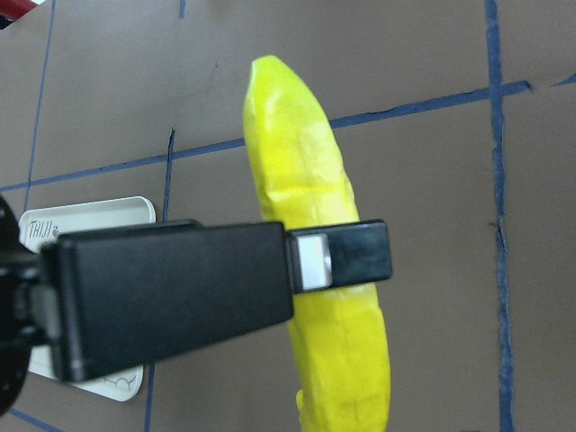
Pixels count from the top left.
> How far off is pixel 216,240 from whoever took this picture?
About 9.9 centimeters.
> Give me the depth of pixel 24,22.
About 91.3 centimeters.
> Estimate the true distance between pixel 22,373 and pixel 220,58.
About 48.3 centimeters.
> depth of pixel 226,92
About 51.8 centimeters.
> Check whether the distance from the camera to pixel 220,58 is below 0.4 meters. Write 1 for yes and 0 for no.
0
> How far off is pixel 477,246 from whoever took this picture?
About 33.0 centimeters.
